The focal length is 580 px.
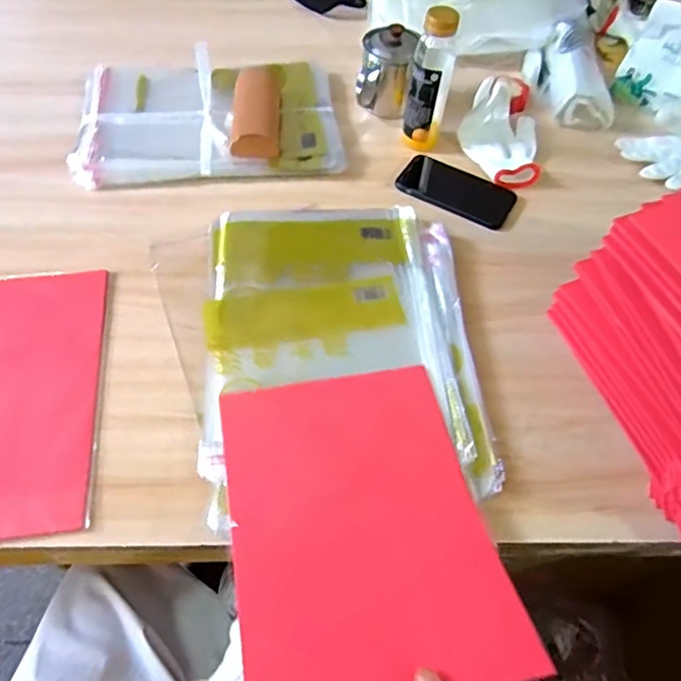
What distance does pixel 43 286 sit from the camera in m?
0.644

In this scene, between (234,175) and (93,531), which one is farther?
(234,175)

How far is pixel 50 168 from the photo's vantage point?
29.45 inches

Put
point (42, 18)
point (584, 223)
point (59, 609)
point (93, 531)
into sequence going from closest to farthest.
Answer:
point (93, 531) < point (59, 609) < point (584, 223) < point (42, 18)

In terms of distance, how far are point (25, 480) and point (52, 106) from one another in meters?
0.556

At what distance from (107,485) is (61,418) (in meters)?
0.089

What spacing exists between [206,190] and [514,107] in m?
0.468

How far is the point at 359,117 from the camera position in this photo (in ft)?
2.775

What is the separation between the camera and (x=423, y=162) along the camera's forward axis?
850 mm

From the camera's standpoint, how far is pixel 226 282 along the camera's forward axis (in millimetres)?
642

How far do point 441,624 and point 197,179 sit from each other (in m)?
0.578

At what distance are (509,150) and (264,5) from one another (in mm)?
537

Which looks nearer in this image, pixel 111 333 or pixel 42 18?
pixel 111 333

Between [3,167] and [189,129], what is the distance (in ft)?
0.778

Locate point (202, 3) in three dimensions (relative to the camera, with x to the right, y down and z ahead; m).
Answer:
(-0.244, -0.594, 1.030)

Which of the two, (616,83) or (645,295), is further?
(616,83)

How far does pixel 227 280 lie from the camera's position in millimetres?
645

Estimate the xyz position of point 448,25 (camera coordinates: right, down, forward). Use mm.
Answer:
(125, -367, 681)

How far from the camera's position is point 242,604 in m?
0.429

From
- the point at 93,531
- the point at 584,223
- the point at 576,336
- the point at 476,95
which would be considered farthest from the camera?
the point at 476,95

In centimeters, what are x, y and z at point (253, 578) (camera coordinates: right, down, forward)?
(-6.6, 18.0, 44.1)

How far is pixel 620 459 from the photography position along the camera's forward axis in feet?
1.822

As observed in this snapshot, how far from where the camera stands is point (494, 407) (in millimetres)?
592
